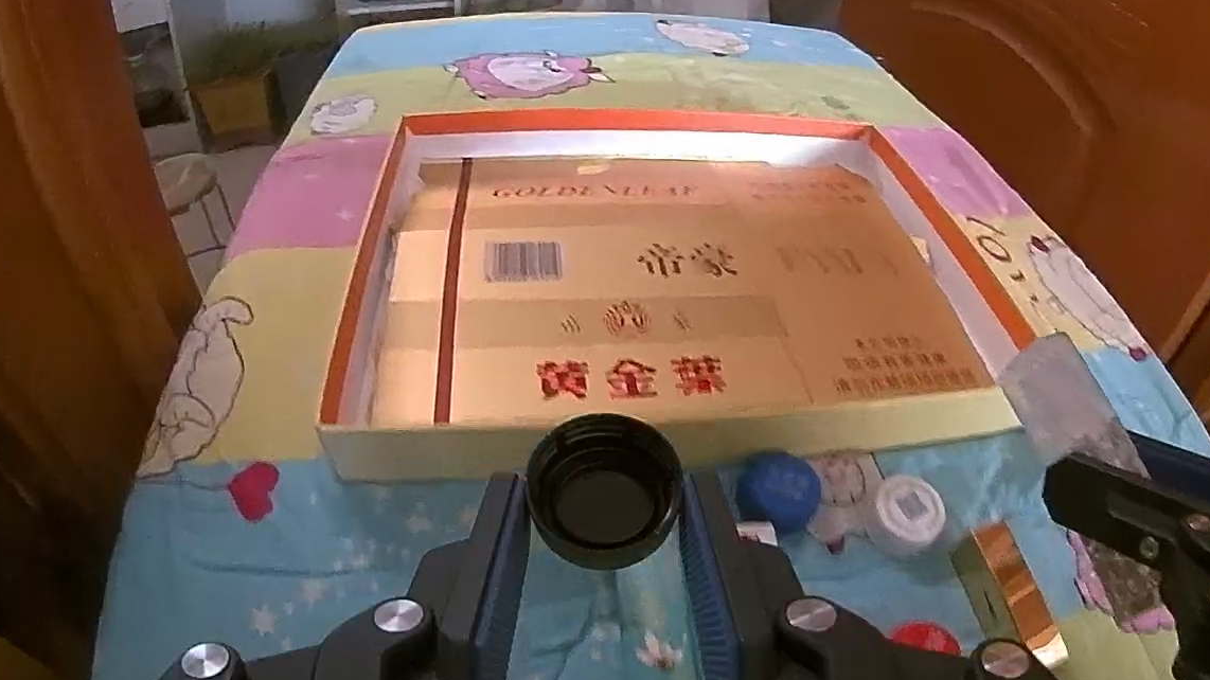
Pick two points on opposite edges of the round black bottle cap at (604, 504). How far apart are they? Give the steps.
Actual size ≈ 3.1 cm
Edge pixels: (604, 414), (604, 570)
Size in the image = 570 − 414 = 156 px
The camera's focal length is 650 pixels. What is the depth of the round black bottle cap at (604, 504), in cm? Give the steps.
Distance from the camera = focal length × actual size / size in the image = 650 × 3.1 / 156 = 12.9 cm
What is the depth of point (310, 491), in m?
0.212
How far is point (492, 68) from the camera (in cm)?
50.5
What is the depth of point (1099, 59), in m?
0.524
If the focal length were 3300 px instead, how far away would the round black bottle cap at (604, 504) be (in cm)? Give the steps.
Distance from the camera = focal length × actual size / size in the image = 3300 × 3.1 / 156 = 65.6 cm
